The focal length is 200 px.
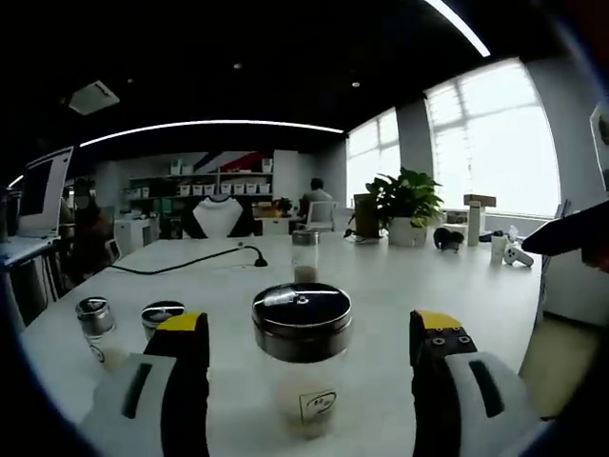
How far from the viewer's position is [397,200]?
0.851 m

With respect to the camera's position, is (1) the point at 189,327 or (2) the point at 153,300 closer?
(1) the point at 189,327

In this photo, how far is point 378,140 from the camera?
3.314m

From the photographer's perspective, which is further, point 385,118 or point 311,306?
point 385,118

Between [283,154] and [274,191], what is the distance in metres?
1.074

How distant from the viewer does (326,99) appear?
3025mm

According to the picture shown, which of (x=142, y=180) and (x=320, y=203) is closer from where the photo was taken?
(x=320, y=203)

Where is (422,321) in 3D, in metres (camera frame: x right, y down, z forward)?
(0.059, 0.050, 0.086)

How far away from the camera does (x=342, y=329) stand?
0.084 meters

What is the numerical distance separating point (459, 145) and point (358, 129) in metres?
2.421

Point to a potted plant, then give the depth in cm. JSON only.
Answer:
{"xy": [406, 204], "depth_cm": 82.2}

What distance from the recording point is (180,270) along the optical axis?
0.467 meters

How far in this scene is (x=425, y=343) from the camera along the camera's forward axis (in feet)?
0.216

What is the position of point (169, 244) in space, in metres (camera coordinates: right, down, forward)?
(-0.707, 0.090, 0.821)

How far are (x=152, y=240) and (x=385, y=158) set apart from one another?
4.542m

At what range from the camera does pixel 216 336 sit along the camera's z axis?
221 mm

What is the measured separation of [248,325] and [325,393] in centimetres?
21.2

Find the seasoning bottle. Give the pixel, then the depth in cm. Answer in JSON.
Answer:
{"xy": [302, 357], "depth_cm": 7.7}

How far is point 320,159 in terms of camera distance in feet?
17.984

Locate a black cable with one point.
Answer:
[190,262]

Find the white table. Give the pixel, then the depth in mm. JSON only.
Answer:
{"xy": [381, 287], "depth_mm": 408}

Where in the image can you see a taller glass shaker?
(304, 255)
